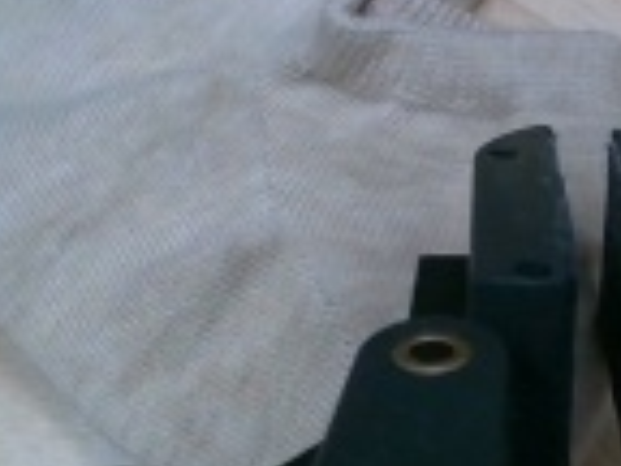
**Question:** The spot at pixel <209, 377> is how far from the camera? Roughly is fine.
**Answer:** 101 millimeters.

**Question:** In terms of distance to the camera, which is greater: the spot at pixel <265, 295> or the spot at pixel <71, 79>?
**Answer:** The spot at pixel <71, 79>.

**Question:** Tell which is farther away: the spot at pixel <489, 187> or the spot at pixel <62, 45>.
**Answer:** The spot at pixel <62, 45>.

